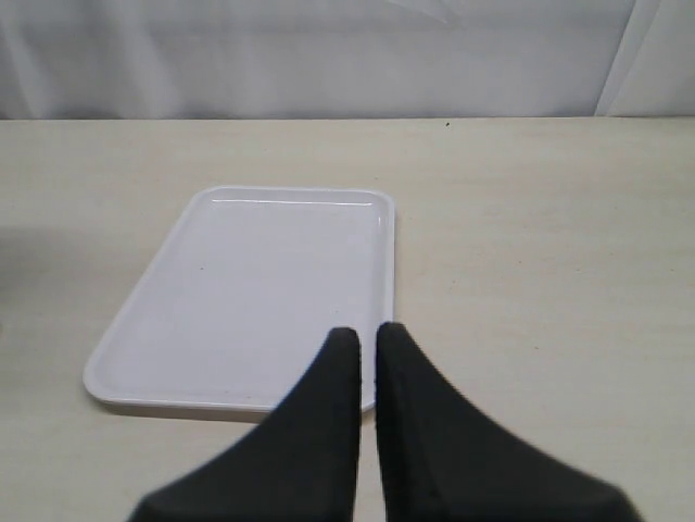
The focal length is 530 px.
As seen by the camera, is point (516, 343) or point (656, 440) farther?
point (516, 343)

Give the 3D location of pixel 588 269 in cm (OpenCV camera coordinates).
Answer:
(20.5, 2.5, 45.7)

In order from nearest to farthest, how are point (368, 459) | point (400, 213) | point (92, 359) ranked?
point (368, 459), point (92, 359), point (400, 213)

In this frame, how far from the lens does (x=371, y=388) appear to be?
35.7 cm

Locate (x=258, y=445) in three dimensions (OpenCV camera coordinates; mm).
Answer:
(-11, 26, 69)

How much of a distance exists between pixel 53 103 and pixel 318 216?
466mm

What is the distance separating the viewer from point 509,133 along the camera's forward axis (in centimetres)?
68.6

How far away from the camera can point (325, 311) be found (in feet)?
1.36

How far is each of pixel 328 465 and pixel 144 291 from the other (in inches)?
15.63

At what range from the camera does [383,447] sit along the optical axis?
0.334 feet

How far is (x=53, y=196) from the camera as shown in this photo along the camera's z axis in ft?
1.85

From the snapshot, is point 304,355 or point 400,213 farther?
point 400,213

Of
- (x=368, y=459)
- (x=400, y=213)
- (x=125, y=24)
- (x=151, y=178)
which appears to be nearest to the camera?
(x=368, y=459)

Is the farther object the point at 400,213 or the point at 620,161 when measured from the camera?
the point at 620,161

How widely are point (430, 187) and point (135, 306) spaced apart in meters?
0.32

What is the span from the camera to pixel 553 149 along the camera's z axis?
646 mm

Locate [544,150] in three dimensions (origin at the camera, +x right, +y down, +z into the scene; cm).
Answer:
(23.7, -10.6, 64.4)

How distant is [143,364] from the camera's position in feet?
1.22

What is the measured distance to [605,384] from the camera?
35.7 cm

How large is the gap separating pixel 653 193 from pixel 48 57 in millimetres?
746

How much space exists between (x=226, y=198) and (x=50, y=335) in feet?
0.70

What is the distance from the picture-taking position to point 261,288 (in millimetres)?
437

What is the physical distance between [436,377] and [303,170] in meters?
0.53
